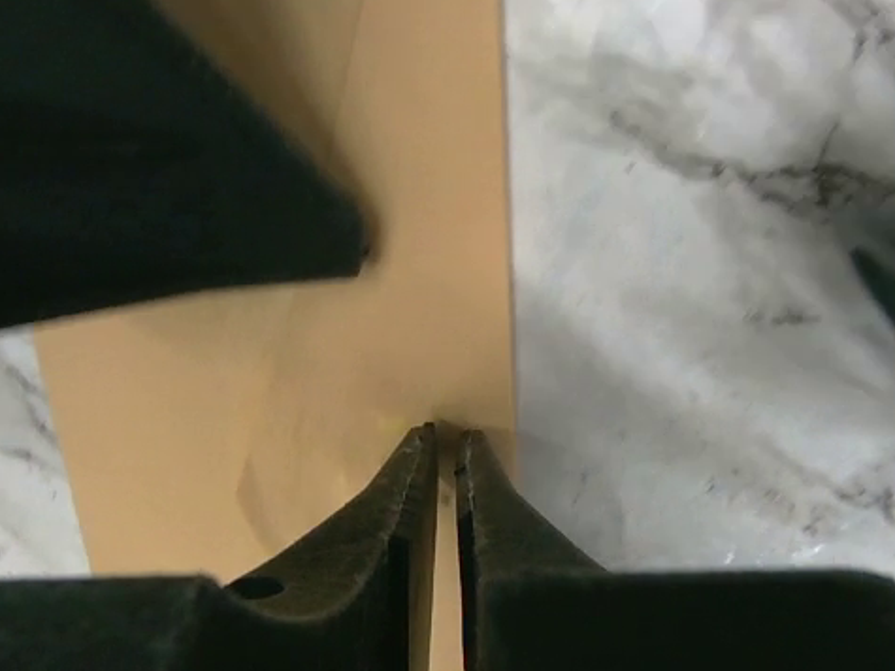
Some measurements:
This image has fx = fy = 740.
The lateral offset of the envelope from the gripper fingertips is 51 mm to the left.
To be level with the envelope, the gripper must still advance 13 mm.
